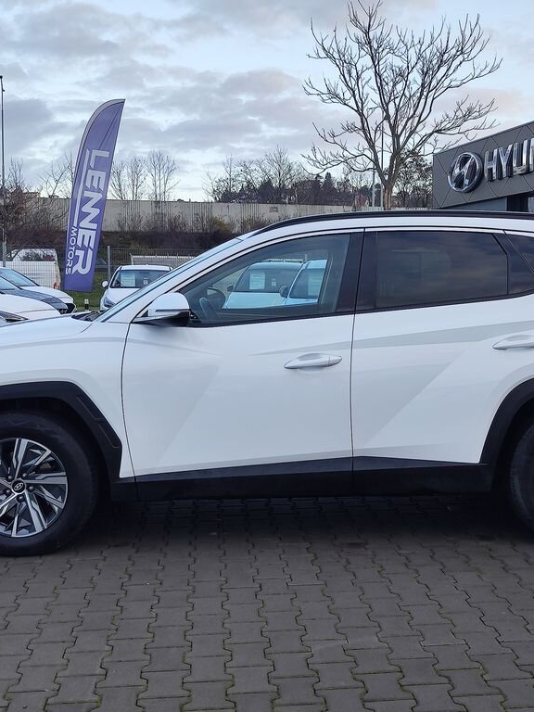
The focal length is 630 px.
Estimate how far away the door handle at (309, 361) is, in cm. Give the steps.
Edges: (286, 363), (341, 359)
True span ≈ 25.6 cm
Span in pixels = √((341 - 286)² + (363 - 359)²) = 55 px
Depth = focal length × true span / span in pixels = 630 × 25.6 / 55 = 293.2 cm
